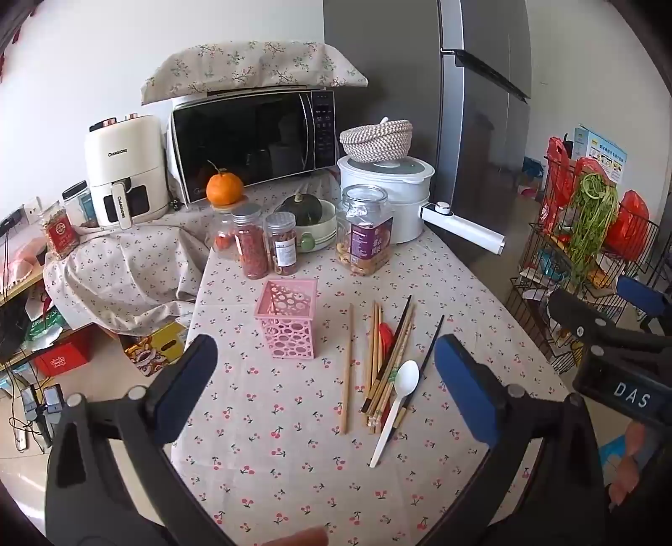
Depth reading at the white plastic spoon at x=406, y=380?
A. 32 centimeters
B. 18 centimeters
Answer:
A
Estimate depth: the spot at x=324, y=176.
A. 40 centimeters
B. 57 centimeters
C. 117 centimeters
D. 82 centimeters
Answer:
D
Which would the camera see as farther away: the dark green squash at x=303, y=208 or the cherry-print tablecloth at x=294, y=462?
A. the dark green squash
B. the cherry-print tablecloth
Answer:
A
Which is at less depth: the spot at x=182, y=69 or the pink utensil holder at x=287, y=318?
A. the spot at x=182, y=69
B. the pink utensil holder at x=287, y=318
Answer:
B
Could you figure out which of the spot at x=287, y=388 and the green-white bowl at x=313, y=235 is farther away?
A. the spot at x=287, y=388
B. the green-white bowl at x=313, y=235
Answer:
B
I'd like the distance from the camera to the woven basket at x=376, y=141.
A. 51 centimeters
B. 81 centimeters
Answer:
A
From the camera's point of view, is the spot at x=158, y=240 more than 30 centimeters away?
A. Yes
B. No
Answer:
A
